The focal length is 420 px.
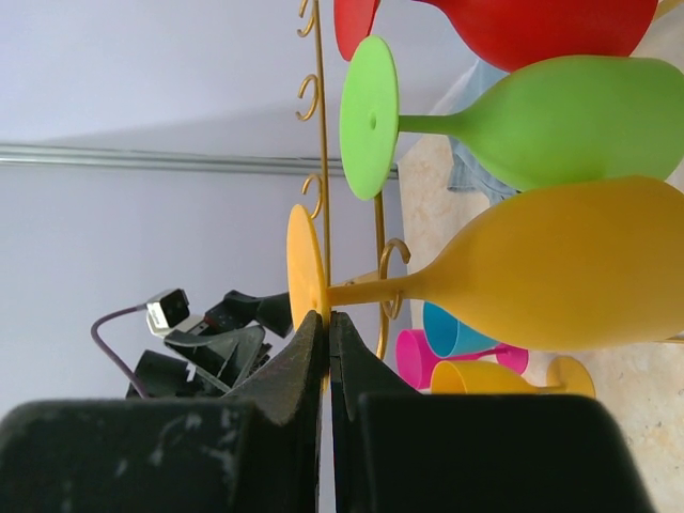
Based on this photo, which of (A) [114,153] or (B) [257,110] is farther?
(A) [114,153]

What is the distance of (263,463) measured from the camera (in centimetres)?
3.5

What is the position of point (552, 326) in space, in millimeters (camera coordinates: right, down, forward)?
(84, 26, 166)

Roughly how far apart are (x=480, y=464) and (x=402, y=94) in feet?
2.653

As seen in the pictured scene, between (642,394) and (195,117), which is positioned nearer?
(642,394)

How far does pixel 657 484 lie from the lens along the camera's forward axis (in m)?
0.400

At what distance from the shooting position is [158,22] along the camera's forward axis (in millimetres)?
562

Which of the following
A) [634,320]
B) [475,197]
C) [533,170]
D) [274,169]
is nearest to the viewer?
[634,320]

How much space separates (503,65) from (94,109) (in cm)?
75.0

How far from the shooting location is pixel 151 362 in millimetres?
489

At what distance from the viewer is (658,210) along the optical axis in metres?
0.167

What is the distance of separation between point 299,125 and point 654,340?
0.776 meters

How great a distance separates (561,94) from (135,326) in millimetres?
879

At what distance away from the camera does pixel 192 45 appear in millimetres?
609

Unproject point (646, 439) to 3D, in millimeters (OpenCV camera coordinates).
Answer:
(301, 178, 410)

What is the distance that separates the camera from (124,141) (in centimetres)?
86.7

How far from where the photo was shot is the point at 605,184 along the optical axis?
180 mm

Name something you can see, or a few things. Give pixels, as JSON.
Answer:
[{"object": "yellow glass", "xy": [533, 267]}, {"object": "rack hook", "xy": [322, 159]}]
